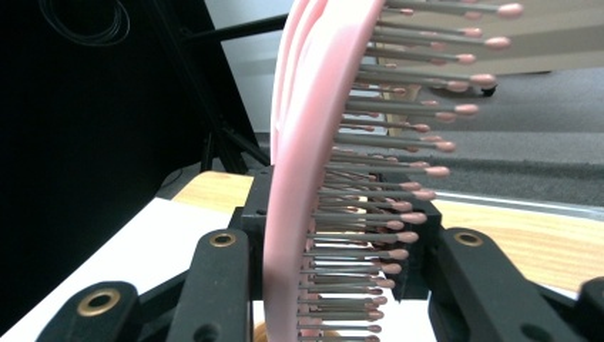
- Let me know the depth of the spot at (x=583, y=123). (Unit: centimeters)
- 127 cm
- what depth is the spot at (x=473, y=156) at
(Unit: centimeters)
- 130 cm
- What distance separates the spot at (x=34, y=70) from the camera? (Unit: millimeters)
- 974 mm
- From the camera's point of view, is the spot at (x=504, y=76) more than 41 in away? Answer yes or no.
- yes
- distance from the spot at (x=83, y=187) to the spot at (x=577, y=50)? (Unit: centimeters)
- 175 cm
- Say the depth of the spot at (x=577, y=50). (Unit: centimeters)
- 97 cm
